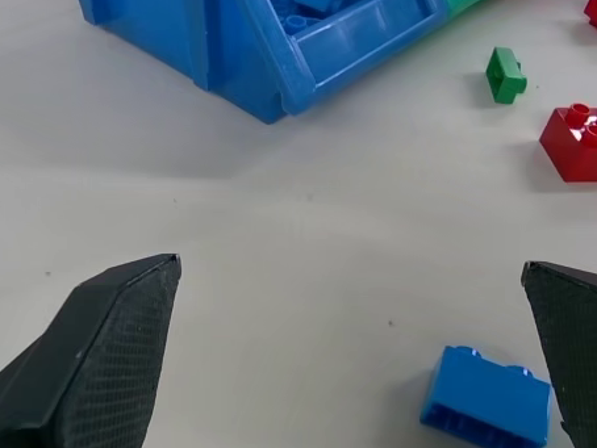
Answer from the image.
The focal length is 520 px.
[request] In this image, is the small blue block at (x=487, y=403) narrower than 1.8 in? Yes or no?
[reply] yes
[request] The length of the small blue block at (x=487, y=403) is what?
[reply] 1.3 in
